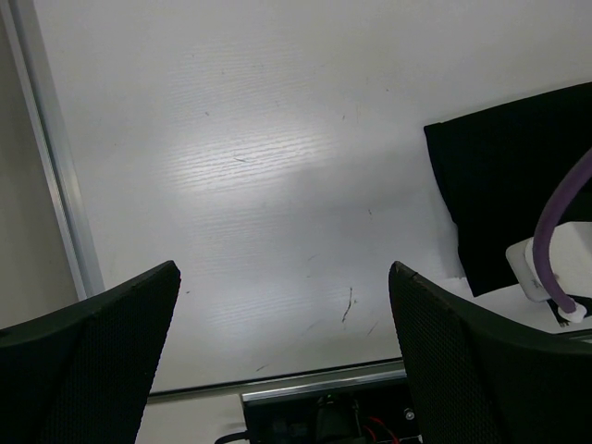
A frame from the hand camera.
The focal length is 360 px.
[request] depth from camera for the surface at <162, 274>
[mm] Just the number.
[reply] 130
[request] what is distance of the surface at <317, 218> to the camera
[mm] Just the number.
[reply] 387
[request] camera to the surface at <252, 116> distance pls
[mm] Just the number.
[reply] 372
